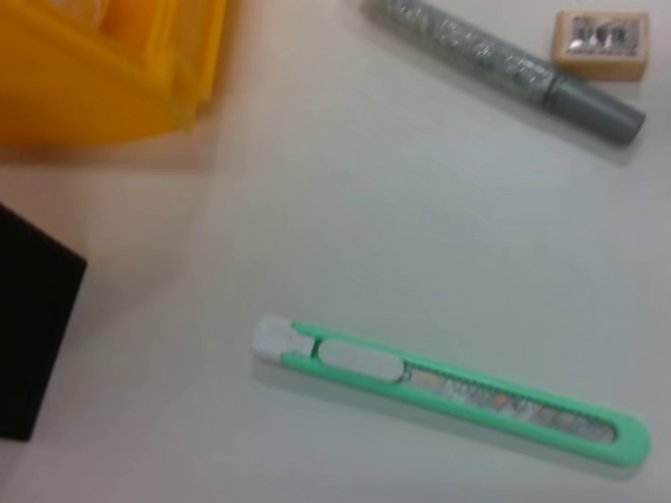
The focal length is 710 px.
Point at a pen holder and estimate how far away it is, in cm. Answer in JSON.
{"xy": [12, 319], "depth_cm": 23.7}
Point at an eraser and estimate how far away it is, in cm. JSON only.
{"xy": [603, 42], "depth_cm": 25.3}
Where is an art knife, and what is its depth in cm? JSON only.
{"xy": [451, 394], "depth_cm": 22.8}
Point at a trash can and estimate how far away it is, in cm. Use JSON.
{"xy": [87, 59], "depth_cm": 21.5}
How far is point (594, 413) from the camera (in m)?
0.22
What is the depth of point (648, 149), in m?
0.25
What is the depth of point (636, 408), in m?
0.22
